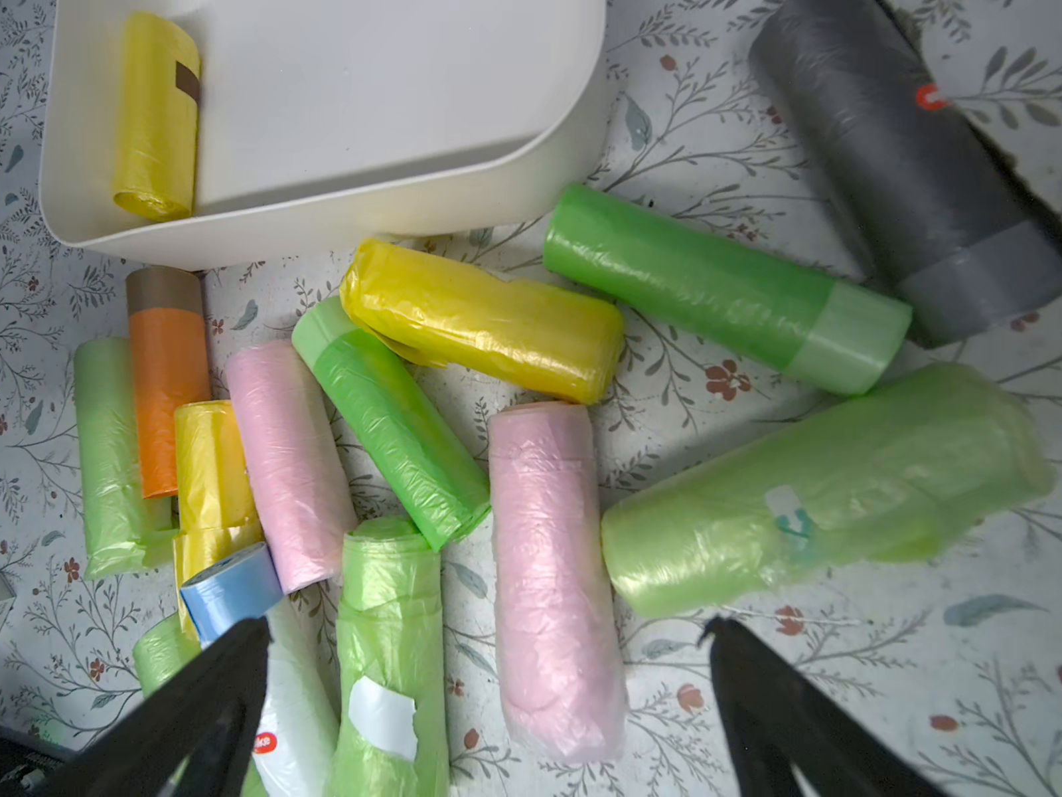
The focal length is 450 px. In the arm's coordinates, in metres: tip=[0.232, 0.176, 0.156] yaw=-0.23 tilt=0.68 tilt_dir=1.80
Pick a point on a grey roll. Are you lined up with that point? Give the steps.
Grey roll: pixel (909, 174)
Where the gripper would land if lowered vertically: (578, 548)
Offset right in the picture ≈ 0.130 m
Offset up in the picture ≈ 0.139 m
Picture right, in the arm's axes = (cos(yaw), sin(yaw)) = (cos(-0.23), sin(-0.23)) = (0.974, -0.228)
Picture up, in the arm's axes = (-sin(yaw), cos(yaw)) = (0.228, 0.974)
Move = offset right · picture right + offset up · picture up = 0.130 · (0.974, -0.228) + 0.139 · (0.228, 0.974) = (0.158, 0.106) m
Goal = tip + move = (0.232, 0.176) + (0.158, 0.106) = (0.390, 0.282) m
Length of the move = √(0.158² + 0.106²) = 0.190 m
Lined up (within 0.02 m)? 0.190 ≥ 0.02, so no
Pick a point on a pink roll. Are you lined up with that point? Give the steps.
Pink roll: pixel (553, 572)
Where the gripper would land if lowered vertically: (578, 548)
Offset right in the picture ≈ -0.011 m
Offset up in the picture ≈ -0.010 m
Picture right, in the arm's axes = (cos(yaw), sin(yaw)) = (cos(-0.23), sin(-0.23)) = (0.974, -0.228)
Picture up, in the arm's axes = (-sin(yaw), cos(yaw)) = (0.228, 0.974)
Move = offset right · picture right + offset up · picture up = -0.011 · (0.974, -0.228) + (-0.010) · (0.228, 0.974) = (-0.013, -0.007) m
Goal = tip + move = (0.232, 0.176) + (-0.013, -0.007) = (0.219, 0.169) m
Length of the move = √((-0.013)² + (-0.007)²) = 0.015 m
Lined up (within 0.02 m)? 0.015 < 0.02, so yes
